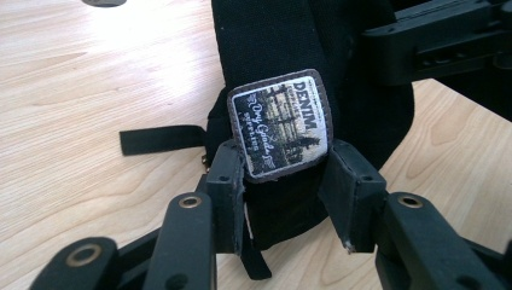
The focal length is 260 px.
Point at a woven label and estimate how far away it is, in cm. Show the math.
Position in the image: (280, 123)
Opposite edges: (235, 138), (330, 113)
Size in the image = sqrt((330 - 235)^2 + (138 - 113)^2) = 98 px
True size: about 2.9 cm
Depth = focal length * true size / size in the image = 260 * 2.9 / 98 = 7.7 cm
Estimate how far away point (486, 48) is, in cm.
8.5
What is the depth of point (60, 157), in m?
0.169
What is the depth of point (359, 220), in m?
0.071
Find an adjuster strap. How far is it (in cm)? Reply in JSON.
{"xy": [161, 139], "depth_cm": 19.1}
